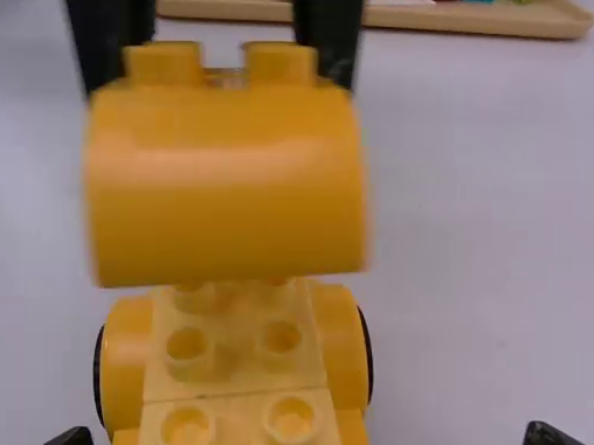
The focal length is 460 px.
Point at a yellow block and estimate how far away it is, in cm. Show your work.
Position in the image: (226, 176)
Endpoints: (85, 167), (361, 153)
Size in pixels = sqrt((361 - 85)^2 + (167 - 153)^2) = 276 px
Actual size: about 3.0 cm
Distance = focal length * actual size / size in pixels = 460 * 3.0 / 276 = 5.0 cm
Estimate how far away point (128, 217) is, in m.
0.049
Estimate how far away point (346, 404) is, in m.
0.092
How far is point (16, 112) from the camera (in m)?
0.235
